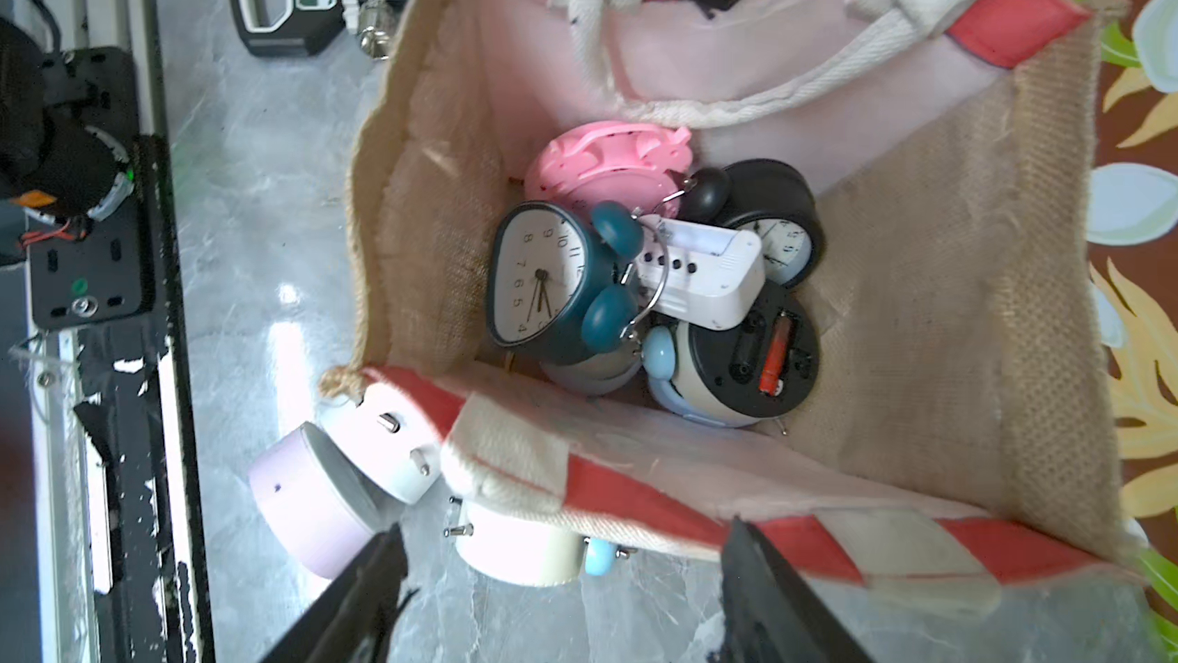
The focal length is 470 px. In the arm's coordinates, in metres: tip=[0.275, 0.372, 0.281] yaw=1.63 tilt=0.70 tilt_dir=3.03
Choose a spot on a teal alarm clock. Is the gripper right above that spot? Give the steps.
Teal alarm clock: pixel (562, 307)
Going straight down, the gripper lands at: (535, 514)
Error right in the image ≈ 0.025 m
Error up in the image ≈ 0.076 m
Image right, in the arm's axes = (cos(yaw), sin(yaw)) = (cos(1.63), sin(1.63)) = (-0.059, 0.998)
Image up, in the arm's axes = (-sin(yaw), cos(yaw)) = (-0.998, -0.059)
Move = error right * image right + error up * image up = 0.025 * (-0.059, 0.998) + 0.076 * (-0.998, -0.059) = (-0.077, 0.020) m
Goal = tip + move = (0.275, 0.372) + (-0.077, 0.020) = (0.198, 0.392) m
Distance to move = sqrt((-0.077)^2 + 0.020^2) = 0.080 m
Lined up (within 0.02 m)? 0.080 >= 0.02, so no
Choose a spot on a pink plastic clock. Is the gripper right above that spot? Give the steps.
Pink plastic clock: pixel (608, 159)
Going straight down, the gripper lands at: (535, 514)
Error right in the image ≈ 0.054 m
Error up in the image ≈ 0.164 m
Image right, in the arm's axes = (cos(yaw), sin(yaw)) = (cos(1.63), sin(1.63)) = (-0.059, 0.998)
Image up, in the arm's axes = (-sin(yaw), cos(yaw)) = (-0.998, -0.059)
Move = error right * image right + error up * image up = 0.054 * (-0.059, 0.998) + 0.164 * (-0.998, -0.059) = (-0.167, 0.044) m
Goal = tip + move = (0.275, 0.372) + (-0.167, 0.044) = (0.108, 0.416) m
Distance to move = sqrt((-0.167)^2 + 0.044^2) = 0.173 m
Lined up (within 0.02 m)? 0.173 >= 0.02, so no
